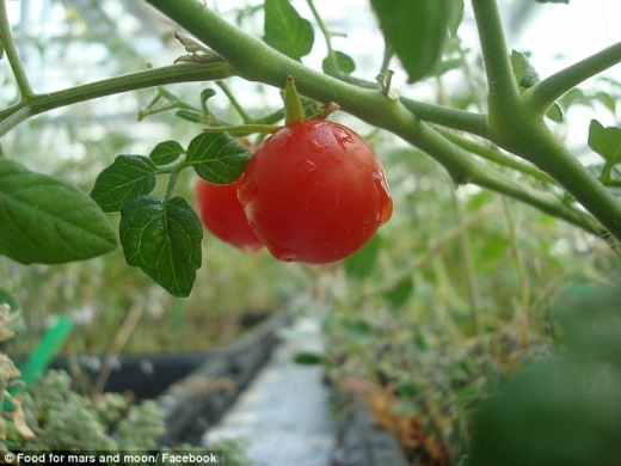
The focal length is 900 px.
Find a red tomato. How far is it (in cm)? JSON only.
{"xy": [315, 192], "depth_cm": 15.2}
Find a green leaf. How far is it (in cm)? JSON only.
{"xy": [163, 240], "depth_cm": 16.1}
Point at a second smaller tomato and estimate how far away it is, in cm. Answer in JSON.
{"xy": [225, 214], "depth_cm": 18.3}
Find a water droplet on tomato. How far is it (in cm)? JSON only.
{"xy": [383, 198], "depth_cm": 16.0}
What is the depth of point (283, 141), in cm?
15.4
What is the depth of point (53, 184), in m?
0.137
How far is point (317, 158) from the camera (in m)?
0.152
